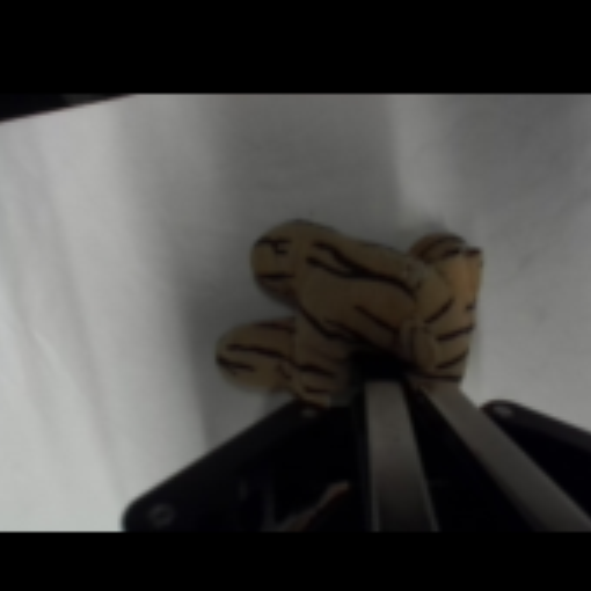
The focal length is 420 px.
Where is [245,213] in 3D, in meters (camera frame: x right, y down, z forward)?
(-0.022, -0.035, 0.185)

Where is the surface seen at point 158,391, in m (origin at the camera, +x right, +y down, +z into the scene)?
(-0.063, 0.044, 0.192)

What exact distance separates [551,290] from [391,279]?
0.326 feet

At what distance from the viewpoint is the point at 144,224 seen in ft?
0.605

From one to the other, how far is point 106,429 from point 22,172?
0.391 feet

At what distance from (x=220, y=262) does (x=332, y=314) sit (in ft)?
0.212

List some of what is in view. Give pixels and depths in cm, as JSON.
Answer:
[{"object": "white table", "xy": [60, 307], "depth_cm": 18.7}, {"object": "tiger", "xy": [359, 314], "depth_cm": 14.1}]

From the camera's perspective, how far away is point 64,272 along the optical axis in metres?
0.186

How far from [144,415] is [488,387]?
16.1cm

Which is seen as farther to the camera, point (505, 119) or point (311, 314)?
point (505, 119)

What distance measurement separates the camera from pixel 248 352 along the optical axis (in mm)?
180

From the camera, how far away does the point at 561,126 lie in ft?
0.605

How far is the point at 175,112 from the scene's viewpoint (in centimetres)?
18.0

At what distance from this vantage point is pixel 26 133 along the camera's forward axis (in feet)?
0.589

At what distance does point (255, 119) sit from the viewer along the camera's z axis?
0.594 ft

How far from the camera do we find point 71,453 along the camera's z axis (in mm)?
194

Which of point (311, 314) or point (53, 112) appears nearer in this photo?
point (311, 314)
